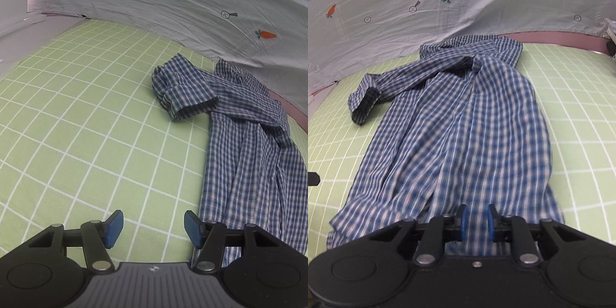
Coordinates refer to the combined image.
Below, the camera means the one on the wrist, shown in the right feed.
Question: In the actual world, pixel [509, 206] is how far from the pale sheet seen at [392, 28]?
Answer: 68.1 centimeters

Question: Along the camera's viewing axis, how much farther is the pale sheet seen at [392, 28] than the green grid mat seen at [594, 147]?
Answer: 29.3 centimeters

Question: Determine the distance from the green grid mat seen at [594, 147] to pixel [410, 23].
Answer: 64.5 centimeters

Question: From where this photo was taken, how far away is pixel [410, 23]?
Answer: 47.4 centimeters

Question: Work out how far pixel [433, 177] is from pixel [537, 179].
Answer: 9.9 centimeters

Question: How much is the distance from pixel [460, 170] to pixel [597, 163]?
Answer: 17.6 centimeters

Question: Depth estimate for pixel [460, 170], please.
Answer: 17.4 centimeters

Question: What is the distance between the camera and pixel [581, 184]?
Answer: 16.8 centimeters

